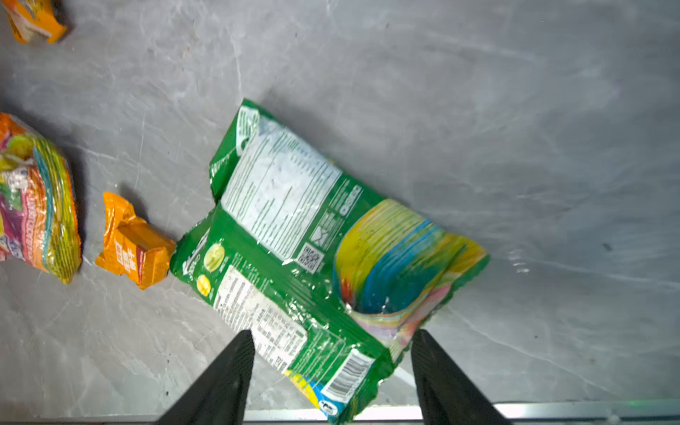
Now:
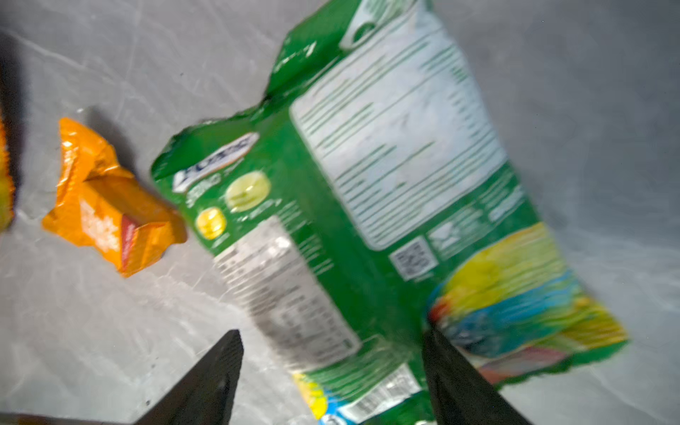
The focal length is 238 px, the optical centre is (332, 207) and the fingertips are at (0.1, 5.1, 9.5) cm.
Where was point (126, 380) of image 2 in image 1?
[152, 376]
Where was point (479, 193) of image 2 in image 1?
[328, 202]
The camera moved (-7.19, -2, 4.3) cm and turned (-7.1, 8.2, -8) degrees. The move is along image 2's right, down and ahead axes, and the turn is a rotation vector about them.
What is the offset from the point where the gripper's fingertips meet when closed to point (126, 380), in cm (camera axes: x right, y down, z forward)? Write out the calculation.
In image 1: (152, 376)
Lens distortion: small
With the camera's turn undone = (152, 376) rotated by (7.1, -8.2, 8) degrees = (86, 324)
Shift in y = 324 - 380 = -56 px
Pixels from centre = 324 - 207 = 117 px
Depth = (focal length * move down - pixels from centre * move ahead) / shift = (238 * (-2) - 117 * 4.3) / (-56) = (-476 - 503.1) / (-56) = -979.1 / (-56) = 17.5 cm
Right of the camera ~ -15.2 cm
Down from the camera ~ 11.9 cm
From the fingertips = (right, down, depth) - fingertips = (-15.2, 11.9, 17.5) - (0.1, 5.1, 9.5) = (-15.3, 6.8, 8.0) cm
Between the fingers? no
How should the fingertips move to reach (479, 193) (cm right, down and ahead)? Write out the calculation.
In image 1: (328, 202)
Lens distortion: small
With the camera's turn undone = (328, 202) rotated by (7.1, -8.2, 8) degrees = (296, 169)
Shift in x = 296 - 479 = -183 px
Pixels from centre = 296 - 332 = -36 px
Depth = (focal length * move right - pixels from centre * move ahead) / shift = (238 * (-7.19) - (-36) * 4.3) / (-183) = (-1711.22 - (-154.8)) / (-183) = -1556.42 / (-183) = 8.5 cm
Right of the camera = (x - centre x) * depth / focal length = (479 - 332) * 8.5 / 238 = 5.2 cm
Down from the camera = (y - centre y) * depth / focal length = (193 - 207) * 8.5 / 238 = -0.5 cm
From the fingertips = (right, down, depth) - fingertips = (5.2, -0.5, 8.5) - (0.1, 5.1, 9.5) = (5.1, -5.6, -1.0) cm
Between the fingers? no
